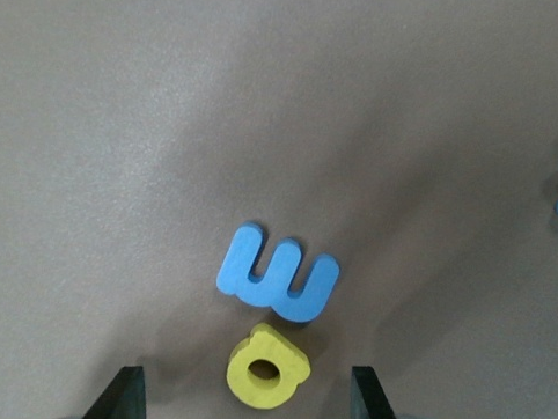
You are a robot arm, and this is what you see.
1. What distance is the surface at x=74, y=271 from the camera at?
Somewhere near 152 millimeters.
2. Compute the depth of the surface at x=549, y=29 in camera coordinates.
It's 143 millimeters away.
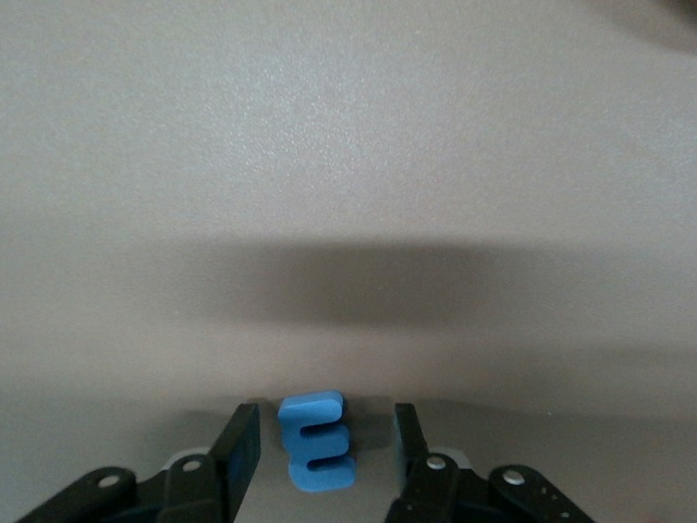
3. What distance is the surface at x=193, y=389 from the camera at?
Somewhere near 159 millimeters.
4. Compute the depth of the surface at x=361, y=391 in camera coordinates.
It's 159 millimeters away.
